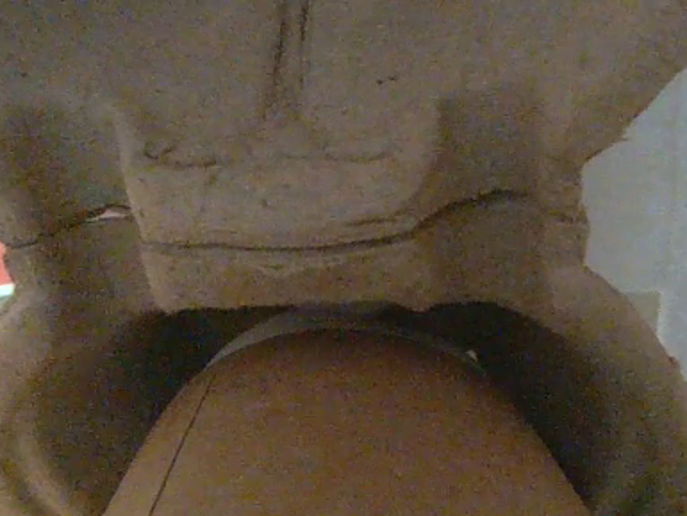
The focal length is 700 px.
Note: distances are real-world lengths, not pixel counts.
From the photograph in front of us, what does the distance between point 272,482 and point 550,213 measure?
4.6 centimetres

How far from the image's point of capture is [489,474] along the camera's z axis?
0.080 meters

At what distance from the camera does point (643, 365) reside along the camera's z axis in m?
0.088

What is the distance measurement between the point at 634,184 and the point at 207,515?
9.5 cm

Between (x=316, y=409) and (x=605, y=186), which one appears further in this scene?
(x=605, y=186)

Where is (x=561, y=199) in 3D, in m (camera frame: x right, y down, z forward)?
(0.027, -0.007, 0.085)

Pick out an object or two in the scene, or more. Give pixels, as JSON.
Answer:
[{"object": "pulp carrier", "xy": [284, 72]}]

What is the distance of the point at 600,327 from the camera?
8.8 centimetres

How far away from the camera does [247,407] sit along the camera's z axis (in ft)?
0.296

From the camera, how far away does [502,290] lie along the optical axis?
8.8cm

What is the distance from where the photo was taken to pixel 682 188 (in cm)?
12.7

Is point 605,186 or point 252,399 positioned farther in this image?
point 605,186

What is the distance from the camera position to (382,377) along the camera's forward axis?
0.095 meters

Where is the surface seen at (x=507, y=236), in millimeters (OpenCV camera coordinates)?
(20, -3, 87)

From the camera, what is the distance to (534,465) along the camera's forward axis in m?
0.084

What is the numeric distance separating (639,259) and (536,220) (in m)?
0.057

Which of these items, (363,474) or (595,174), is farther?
(595,174)

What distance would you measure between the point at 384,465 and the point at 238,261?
0.029m
